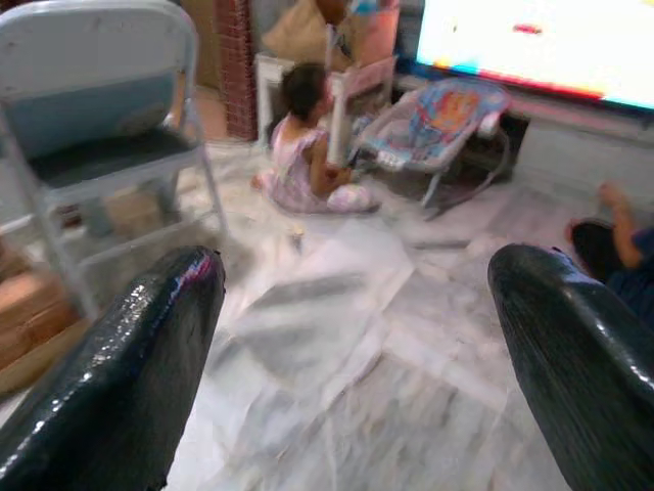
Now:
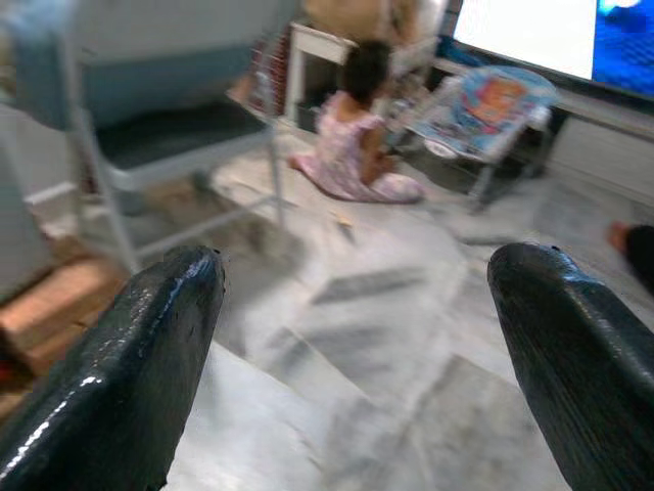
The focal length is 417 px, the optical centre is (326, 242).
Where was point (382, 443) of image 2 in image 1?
[294, 432]
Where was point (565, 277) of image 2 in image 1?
on the gripper
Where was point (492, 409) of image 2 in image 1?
[409, 401]
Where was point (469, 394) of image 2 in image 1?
[389, 387]
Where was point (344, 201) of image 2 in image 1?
[300, 213]
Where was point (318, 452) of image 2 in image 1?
[231, 441]
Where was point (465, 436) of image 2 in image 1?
[378, 425]
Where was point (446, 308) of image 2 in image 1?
[382, 309]
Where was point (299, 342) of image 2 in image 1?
[232, 342]
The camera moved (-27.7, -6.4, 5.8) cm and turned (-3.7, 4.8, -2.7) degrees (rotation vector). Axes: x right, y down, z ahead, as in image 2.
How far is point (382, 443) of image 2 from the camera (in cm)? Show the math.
Same point in image 1: (294, 432)
Lens distortion: small
With the camera's turn undone = (294, 432) rotated by (3.7, -4.8, 2.7) degrees = (252, 400)
Disparity in x = 252 − 382 = -130 px
Pixels from centre = 252 − 326 = -74 px
Depth = (focal length × move right − pixels from centre × move ahead) ÷ disparity = (417 × (-27.7) − (-74) × 5.8) ÷ (-130) = (-11550.9 − (-429.2)) ÷ (-130) = -11121.7 ÷ (-130) = 85.6 cm
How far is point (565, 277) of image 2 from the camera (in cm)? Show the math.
Same point in image 1: it moves with the camera, so can't triangulate
Depth by eye ≈ 7.5 cm
